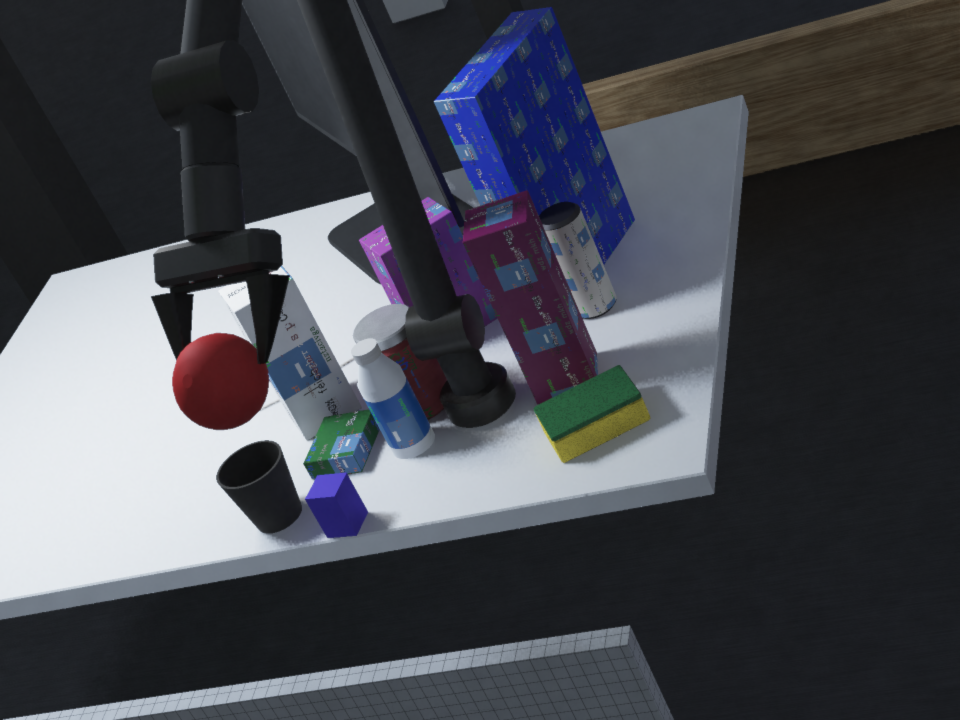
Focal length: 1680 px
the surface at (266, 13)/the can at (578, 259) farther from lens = The surface at (266, 13)
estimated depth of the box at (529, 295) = 5.8 ft
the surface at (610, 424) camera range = 5.7 ft
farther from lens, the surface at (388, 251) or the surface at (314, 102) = The surface at (314, 102)
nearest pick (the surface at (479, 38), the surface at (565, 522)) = The surface at (565, 522)
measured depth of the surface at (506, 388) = 6.1 ft
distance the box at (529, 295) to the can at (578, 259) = 0.5 ft
